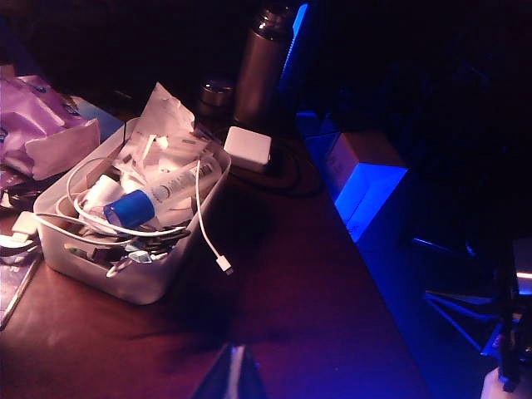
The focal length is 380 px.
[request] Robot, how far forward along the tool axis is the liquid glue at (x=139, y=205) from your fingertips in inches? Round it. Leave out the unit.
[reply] 11
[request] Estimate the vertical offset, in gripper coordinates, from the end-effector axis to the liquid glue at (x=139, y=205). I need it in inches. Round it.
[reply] down: 5
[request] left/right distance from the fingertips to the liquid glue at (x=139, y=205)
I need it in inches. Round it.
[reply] left: 5
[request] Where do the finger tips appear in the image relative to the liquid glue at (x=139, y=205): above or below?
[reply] below
